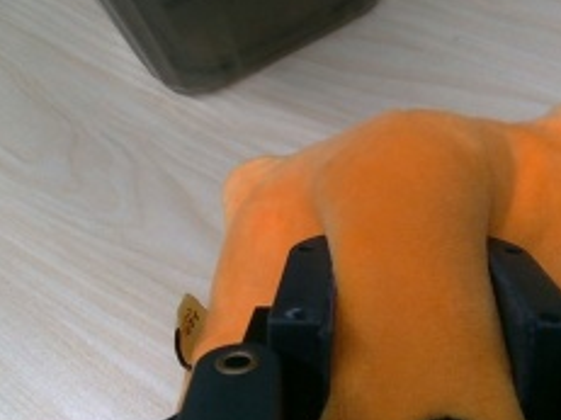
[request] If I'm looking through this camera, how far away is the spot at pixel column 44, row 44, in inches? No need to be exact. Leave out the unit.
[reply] 12
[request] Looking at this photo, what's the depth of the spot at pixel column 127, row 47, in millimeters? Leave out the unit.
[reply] 291
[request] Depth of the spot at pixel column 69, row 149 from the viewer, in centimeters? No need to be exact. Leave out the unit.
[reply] 26
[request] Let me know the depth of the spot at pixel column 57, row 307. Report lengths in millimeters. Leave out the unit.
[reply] 213
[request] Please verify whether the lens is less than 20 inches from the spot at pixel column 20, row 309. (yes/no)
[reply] yes
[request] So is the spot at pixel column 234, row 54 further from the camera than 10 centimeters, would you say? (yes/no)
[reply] yes
